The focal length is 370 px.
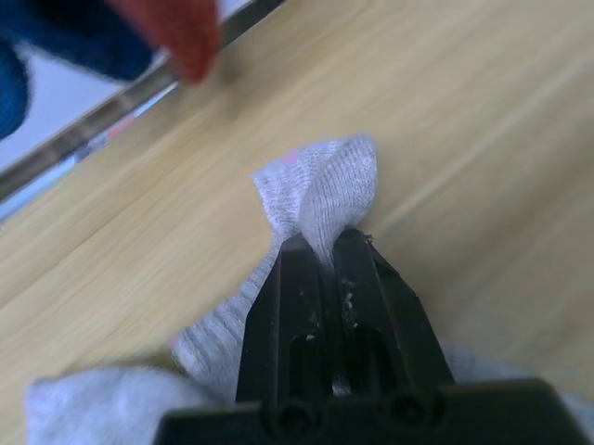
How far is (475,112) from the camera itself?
0.134 meters

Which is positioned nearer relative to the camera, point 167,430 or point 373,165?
point 167,430

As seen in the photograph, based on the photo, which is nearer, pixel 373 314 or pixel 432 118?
pixel 373 314

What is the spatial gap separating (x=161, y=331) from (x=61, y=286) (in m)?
0.049

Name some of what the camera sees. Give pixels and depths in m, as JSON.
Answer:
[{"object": "light grey sock", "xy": [324, 189], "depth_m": 0.095}]

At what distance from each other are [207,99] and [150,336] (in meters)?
0.101

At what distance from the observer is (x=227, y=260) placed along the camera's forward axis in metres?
0.129

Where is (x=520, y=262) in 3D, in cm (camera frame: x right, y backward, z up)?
(6.7, -11.1, -1.3)

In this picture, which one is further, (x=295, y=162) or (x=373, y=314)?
(x=295, y=162)

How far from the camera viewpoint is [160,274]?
0.133 meters

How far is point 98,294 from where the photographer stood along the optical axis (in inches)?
5.32

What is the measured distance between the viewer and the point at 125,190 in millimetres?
152

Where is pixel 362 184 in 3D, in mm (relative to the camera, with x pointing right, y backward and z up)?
(16, -97, 9)

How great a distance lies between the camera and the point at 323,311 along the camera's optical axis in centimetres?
7.6

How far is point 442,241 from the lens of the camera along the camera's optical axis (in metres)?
0.118

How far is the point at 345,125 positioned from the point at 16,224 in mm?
145

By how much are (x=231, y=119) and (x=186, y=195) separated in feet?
0.125

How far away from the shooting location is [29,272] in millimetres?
145
